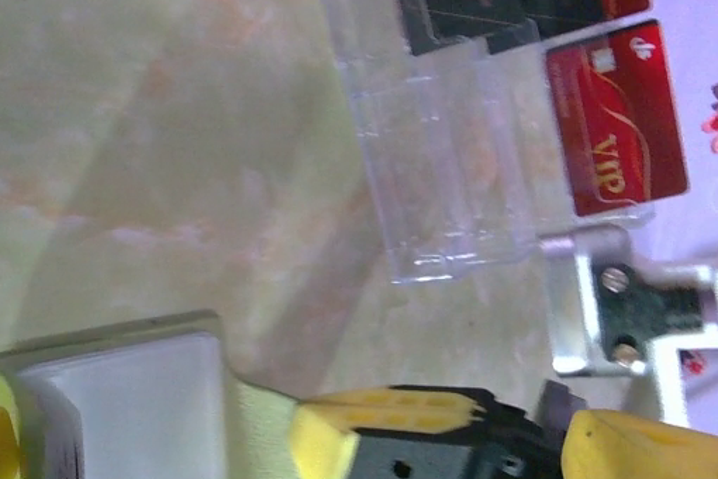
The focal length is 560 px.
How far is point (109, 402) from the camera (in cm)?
17.3
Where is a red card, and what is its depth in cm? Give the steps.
Pixel: (611, 92)
Edges: (601, 37), (634, 203)
Size in pixels = sqrt((634 - 601)^2 + (203 - 37)^2) = 169 px
Physical size ≈ 8.5 cm
Depth = focal length * physical size / size in pixels = 560 * 8.5 / 169 = 28.2 cm
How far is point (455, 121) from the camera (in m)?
0.29
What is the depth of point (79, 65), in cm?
17.9
